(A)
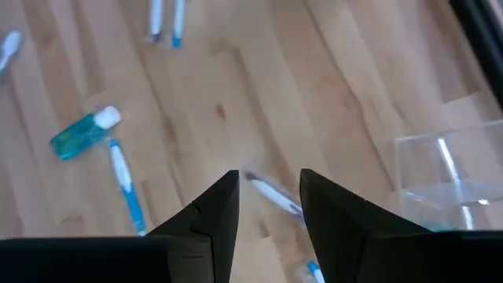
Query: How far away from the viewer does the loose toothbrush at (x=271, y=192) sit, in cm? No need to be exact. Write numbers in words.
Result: twenty-nine centimetres
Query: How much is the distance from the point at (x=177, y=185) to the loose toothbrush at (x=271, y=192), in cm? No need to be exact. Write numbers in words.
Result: eleven centimetres
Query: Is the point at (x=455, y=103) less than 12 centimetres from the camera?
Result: no
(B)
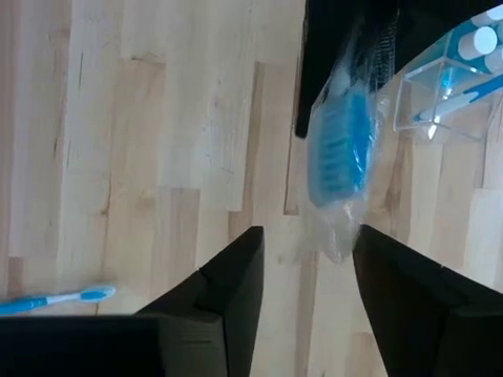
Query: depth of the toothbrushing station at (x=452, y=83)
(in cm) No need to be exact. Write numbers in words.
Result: thirty-one centimetres
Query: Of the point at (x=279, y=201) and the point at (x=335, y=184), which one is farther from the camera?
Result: the point at (x=279, y=201)
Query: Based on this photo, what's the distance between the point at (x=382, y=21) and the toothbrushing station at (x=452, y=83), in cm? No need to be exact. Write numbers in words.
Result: twenty-eight centimetres
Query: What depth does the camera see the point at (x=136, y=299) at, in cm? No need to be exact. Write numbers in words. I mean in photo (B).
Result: thirty-six centimetres
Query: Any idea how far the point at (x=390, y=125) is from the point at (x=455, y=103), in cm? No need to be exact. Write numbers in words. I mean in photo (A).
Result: seven centimetres
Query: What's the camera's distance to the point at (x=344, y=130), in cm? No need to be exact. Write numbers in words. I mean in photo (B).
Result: eight centimetres
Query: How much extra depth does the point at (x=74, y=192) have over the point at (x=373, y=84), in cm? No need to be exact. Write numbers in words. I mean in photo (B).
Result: twenty-six centimetres
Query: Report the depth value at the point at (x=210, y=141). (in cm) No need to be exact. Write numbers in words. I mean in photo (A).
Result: thirty-one centimetres
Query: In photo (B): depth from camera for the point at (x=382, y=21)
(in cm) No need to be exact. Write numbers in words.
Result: nine centimetres
